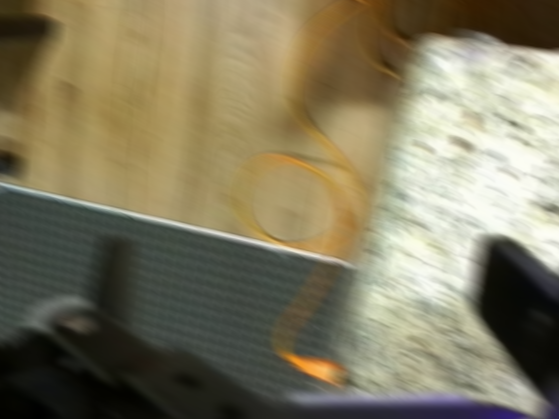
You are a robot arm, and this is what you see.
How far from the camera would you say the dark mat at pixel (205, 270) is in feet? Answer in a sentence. The distance from the camera to the dark mat at pixel (205, 270) is 4.7 feet.
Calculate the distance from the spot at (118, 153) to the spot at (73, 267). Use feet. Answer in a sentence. A straight line from the spot at (118, 153) to the spot at (73, 267) would be 1.0 feet long.
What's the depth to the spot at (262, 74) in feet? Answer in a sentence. In this image, the depth of the spot at (262, 74) is roughly 4.3 feet.
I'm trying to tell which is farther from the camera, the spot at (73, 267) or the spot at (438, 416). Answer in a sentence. Between the spot at (73, 267) and the spot at (438, 416), the one lying at greater depth is the spot at (73, 267).
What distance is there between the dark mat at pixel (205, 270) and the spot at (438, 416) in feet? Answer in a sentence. A string stretched from the dark mat at pixel (205, 270) to the spot at (438, 416) would measure 4.4 feet.
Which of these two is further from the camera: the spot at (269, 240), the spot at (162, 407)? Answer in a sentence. In terms of distance to the camera, between the spot at (269, 240) and the spot at (162, 407) the larger belongs to the spot at (269, 240).
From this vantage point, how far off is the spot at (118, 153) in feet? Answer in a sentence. The range from the camera to the spot at (118, 153) is 4.5 feet.
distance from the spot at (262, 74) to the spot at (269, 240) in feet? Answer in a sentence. Measured point to point, the spot at (262, 74) and the spot at (269, 240) are 1.2 feet apart.
